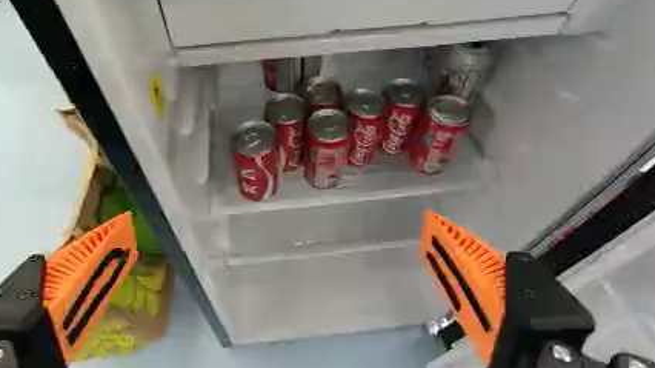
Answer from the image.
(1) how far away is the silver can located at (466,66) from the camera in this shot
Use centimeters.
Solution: 45.7 centimeters
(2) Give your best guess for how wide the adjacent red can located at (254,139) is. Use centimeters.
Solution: 5.3 centimeters
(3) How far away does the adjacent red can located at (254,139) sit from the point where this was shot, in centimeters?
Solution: 43.4 centimeters
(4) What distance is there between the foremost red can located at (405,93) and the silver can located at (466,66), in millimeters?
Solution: 79 millimeters
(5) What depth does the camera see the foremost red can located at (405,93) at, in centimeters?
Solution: 47.8 centimeters
